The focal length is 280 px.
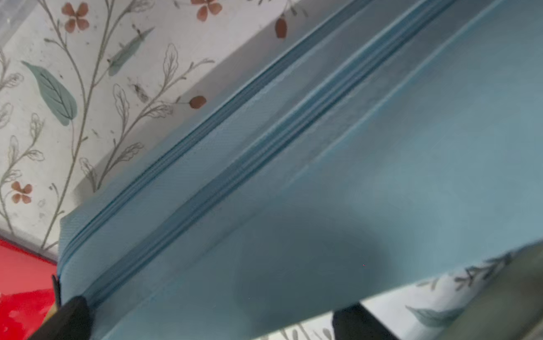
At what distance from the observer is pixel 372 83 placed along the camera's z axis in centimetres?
8.6

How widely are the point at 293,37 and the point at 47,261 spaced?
0.161 meters

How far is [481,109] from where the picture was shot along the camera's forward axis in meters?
0.080

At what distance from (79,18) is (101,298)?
116 millimetres

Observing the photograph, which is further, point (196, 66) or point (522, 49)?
point (196, 66)

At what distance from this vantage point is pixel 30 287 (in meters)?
0.126

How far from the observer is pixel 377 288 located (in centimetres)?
8.5

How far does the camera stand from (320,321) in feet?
0.518

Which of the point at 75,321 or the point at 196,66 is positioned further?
the point at 196,66

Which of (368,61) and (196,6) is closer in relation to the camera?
(368,61)

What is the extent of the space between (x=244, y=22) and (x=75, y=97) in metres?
0.088

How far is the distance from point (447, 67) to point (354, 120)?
1.00 inches

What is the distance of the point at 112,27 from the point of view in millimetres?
116

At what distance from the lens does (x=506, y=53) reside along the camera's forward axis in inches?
3.14

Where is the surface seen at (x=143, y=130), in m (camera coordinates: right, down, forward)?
(-0.063, -0.018, 0.127)

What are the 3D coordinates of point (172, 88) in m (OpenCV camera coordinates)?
(-0.048, -0.036, 0.126)

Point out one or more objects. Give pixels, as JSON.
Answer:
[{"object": "blue pouch", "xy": [391, 127]}]

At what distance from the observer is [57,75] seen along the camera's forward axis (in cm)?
11.6
